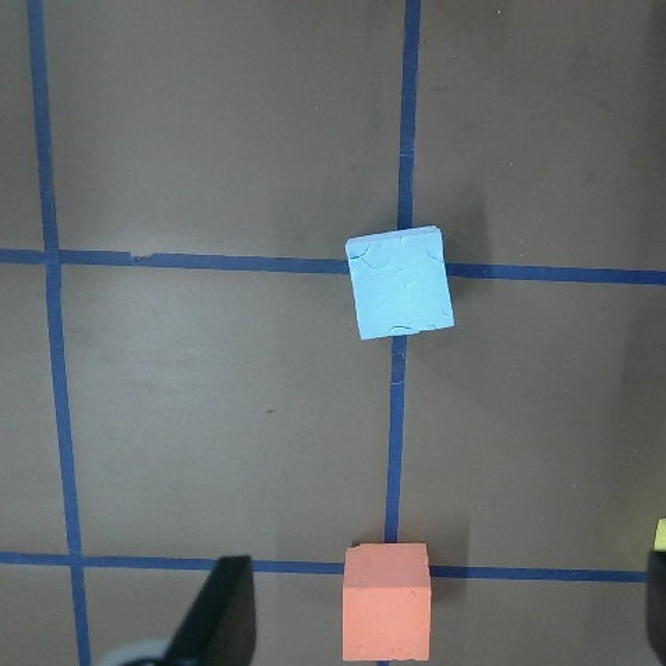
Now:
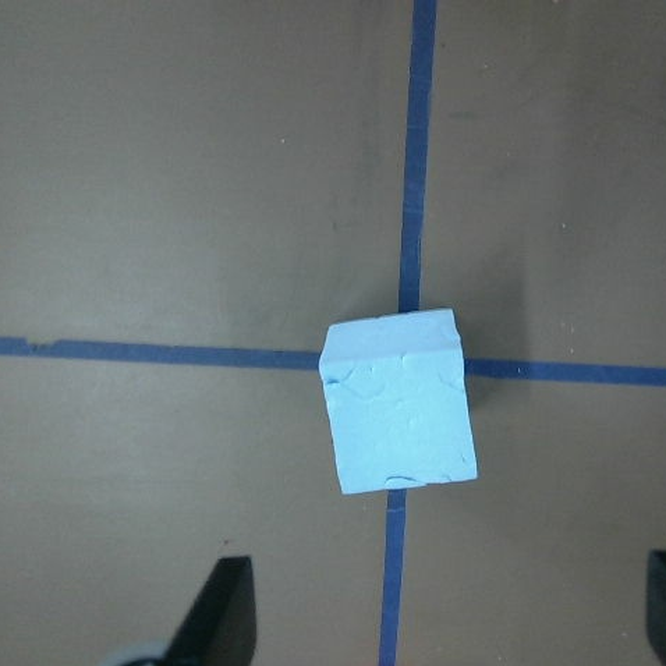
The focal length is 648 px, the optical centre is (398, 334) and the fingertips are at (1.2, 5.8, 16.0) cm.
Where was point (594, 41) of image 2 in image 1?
[525, 38]
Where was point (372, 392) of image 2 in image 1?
[381, 263]
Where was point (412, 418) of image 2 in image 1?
[408, 282]
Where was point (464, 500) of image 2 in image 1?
[449, 374]
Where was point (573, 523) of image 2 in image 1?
[530, 391]
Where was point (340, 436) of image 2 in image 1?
[360, 297]
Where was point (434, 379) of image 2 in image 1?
[422, 253]
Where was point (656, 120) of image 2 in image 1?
[570, 91]
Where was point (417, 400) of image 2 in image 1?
[411, 269]
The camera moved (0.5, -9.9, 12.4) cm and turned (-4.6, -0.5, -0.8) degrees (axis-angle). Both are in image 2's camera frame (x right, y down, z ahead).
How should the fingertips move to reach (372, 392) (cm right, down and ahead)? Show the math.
In image 1: (381, 263)
Lens distortion: small
Without the rotation = (381, 263) rotated by (4.6, 0.5, 0.8) degrees = (388, 210)
Shift in y = 210 - 392 = -182 px
Pixels from centre = 210 - 334 = -124 px
Depth = (focal length × move down - pixels from centre × move ahead) / shift = (648 × (-9.9) - (-124) × 12.4) / (-182) = (-6415.2 - (-1537.6)) / (-182) = -4877.6 / (-182) = 26.8 cm
Right of the camera = (x - centre x) × depth / focal length = (372 - 398) × 26.8 / 648 = -1.1 cm
Down from the camera = (y - centre y) × depth / focal length = (392 - 334) × 26.8 / 648 = 2.4 cm
From the fingertips = (right, down, depth) - fingertips = (-1.1, 2.4, 26.8) - (1.2, 5.8, 16.0) = (-2.3, -3.4, 10.8) cm
Is that point where the fingertips would close? no
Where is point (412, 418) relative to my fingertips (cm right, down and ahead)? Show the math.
In image 1: (408, 282)
Lens distortion: small
Without the rotation = (408, 282) rotated by (4.6, 0.5, 0.8) degrees = (415, 229)
Shift in y = 229 - 418 = -189 px
Pixels from centre = 229 - 334 = -105 px
Depth = (focal length × move down - pixels from centre × move ahead) / shift = (648 × (-9.9) - (-105) × 12.4) / (-189) = (-6415.2 - (-1302)) / (-189) = -5113.2 / (-189) = 27.1 cm
Right of the camera = (x - centre x) × depth / focal length = (412 - 398) × 27.1 / 648 = 0.6 cm
Down from the camera = (y - centre y) × depth / focal length = (418 - 334) × 27.1 / 648 = 3.5 cm
From the fingertips = (right, down, depth) - fingertips = (0.6, 3.5, 27.1) - (1.2, 5.8, 16.0) = (-0.6, -2.3, 11.1) cm
Is that point where the fingertips would close? no
